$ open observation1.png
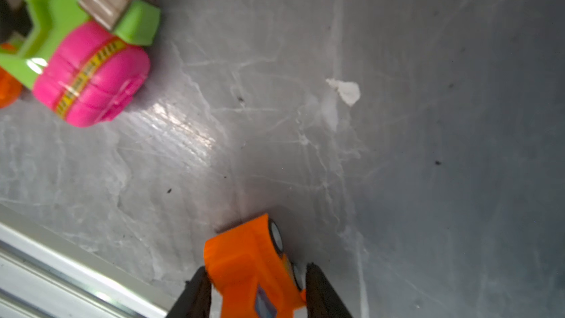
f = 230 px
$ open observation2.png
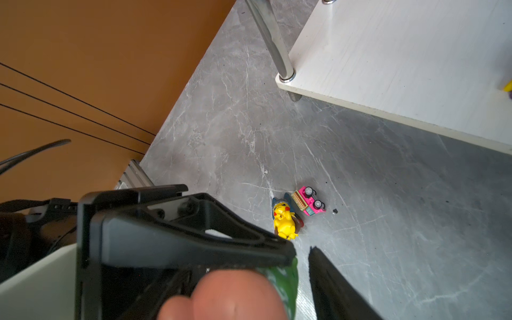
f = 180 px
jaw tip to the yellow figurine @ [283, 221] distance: 19.3 cm
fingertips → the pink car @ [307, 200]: 21.2 cm
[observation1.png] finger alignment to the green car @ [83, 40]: 4.4 cm to the left and 8.4 cm up
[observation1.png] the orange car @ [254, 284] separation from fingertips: 1.8 cm
